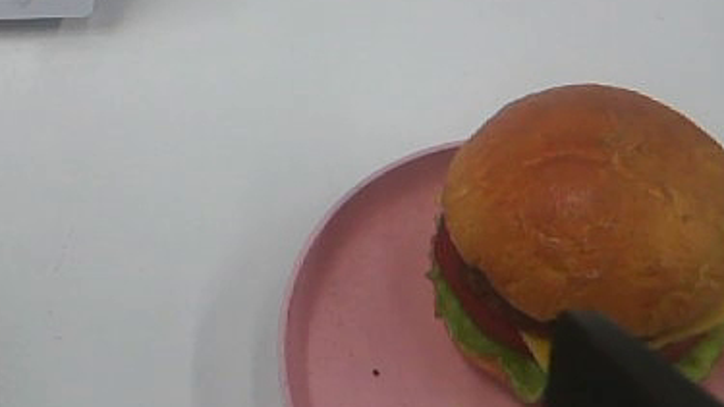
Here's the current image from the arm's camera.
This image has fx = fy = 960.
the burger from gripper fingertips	228 millimetres.
